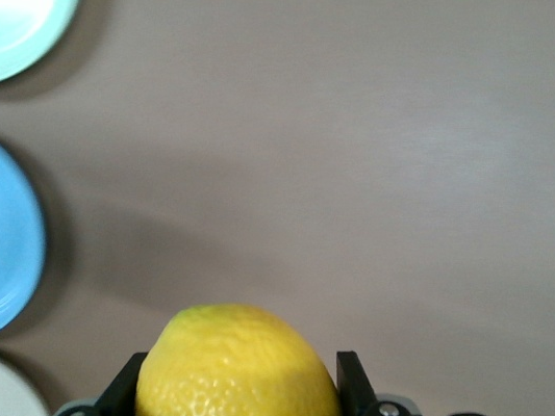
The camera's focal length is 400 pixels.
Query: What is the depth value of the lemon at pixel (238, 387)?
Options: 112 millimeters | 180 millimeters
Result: 112 millimeters
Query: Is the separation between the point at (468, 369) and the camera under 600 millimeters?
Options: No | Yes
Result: Yes
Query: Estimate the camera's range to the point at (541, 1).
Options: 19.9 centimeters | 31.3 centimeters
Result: 31.3 centimeters
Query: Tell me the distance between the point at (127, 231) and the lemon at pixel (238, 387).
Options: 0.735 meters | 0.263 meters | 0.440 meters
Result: 0.263 meters
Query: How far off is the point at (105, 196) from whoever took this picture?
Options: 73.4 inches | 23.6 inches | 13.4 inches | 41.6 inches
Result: 13.4 inches
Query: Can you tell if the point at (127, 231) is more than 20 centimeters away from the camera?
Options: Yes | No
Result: Yes
